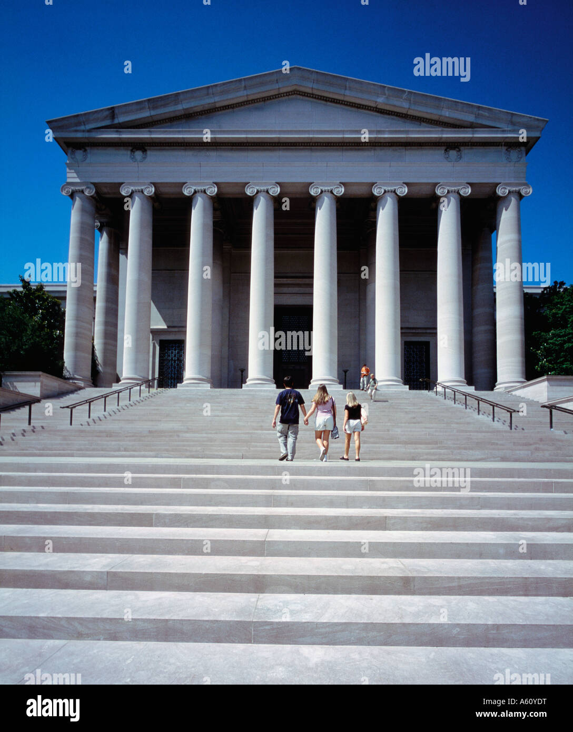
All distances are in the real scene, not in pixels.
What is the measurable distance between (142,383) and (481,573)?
20.0 metres

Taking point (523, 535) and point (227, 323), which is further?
point (227, 323)

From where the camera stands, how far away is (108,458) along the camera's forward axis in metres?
13.2

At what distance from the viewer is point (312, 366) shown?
101ft

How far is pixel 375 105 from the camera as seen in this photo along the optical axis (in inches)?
1111

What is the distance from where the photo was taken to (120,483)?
10133 mm

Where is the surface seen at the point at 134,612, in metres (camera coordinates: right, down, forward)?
(-1.52, 2.46, 5.70)

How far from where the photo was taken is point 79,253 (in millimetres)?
27797

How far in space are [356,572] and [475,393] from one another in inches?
790

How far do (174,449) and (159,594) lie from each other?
835 cm

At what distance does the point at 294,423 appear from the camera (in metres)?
12.3

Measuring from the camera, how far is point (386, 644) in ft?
17.8

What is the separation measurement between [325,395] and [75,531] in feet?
21.6

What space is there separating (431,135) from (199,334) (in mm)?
14864

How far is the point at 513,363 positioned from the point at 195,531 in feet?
75.0

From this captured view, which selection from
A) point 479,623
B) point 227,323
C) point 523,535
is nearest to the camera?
point 479,623

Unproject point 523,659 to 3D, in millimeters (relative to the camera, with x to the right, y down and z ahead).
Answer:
(2131, 2637, 5109)

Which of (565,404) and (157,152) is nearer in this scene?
(565,404)

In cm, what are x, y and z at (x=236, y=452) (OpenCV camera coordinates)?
(-126, 216, 1430)

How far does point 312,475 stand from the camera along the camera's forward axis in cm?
1037

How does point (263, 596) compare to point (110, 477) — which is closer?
point (263, 596)

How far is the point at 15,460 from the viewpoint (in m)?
11.8

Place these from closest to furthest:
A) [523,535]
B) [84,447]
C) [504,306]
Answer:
[523,535] < [84,447] < [504,306]
